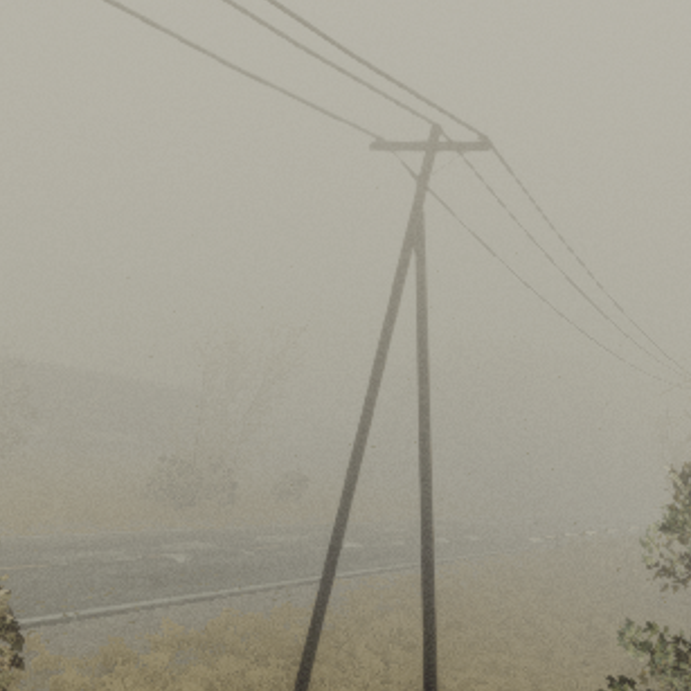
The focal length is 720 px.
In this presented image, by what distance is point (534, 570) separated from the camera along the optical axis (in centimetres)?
3308

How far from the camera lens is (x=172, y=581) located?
21557 mm

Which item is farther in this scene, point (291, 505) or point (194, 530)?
point (291, 505)

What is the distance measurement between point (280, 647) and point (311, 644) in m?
2.44

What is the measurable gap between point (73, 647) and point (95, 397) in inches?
1270

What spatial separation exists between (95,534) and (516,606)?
16060 mm

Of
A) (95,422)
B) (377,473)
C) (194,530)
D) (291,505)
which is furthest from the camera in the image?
(377,473)

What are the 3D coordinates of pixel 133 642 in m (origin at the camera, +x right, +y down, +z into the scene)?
(-5.08, 7.25, 16.70)

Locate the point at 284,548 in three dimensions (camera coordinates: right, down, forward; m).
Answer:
(-2.47, 8.53, 28.83)

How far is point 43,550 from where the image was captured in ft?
74.3

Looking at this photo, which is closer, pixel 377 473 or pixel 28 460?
pixel 28 460

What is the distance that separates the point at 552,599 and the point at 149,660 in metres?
18.8

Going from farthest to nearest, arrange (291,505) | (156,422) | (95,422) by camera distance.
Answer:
(156,422) > (95,422) > (291,505)

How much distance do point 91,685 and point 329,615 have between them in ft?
28.9

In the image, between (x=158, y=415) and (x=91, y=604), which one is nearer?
(x=91, y=604)

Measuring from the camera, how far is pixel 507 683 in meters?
16.7

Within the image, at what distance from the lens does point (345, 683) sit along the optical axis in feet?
52.2

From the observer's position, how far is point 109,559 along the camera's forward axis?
895 inches
